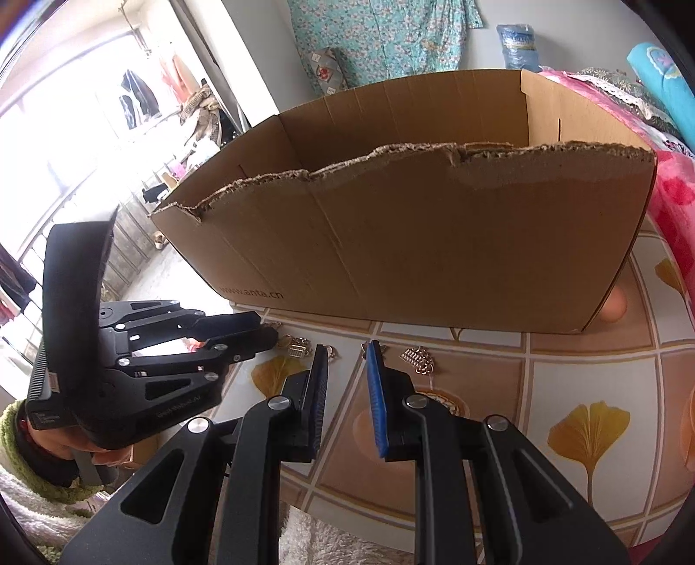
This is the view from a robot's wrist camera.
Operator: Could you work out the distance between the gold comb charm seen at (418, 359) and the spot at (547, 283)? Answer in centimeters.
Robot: 8.2 centimetres
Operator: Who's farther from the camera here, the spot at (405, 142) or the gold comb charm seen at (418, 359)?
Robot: The spot at (405, 142)
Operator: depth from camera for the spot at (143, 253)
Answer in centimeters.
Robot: 191.4 centimetres
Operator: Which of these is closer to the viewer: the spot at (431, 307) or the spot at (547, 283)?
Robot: The spot at (547, 283)
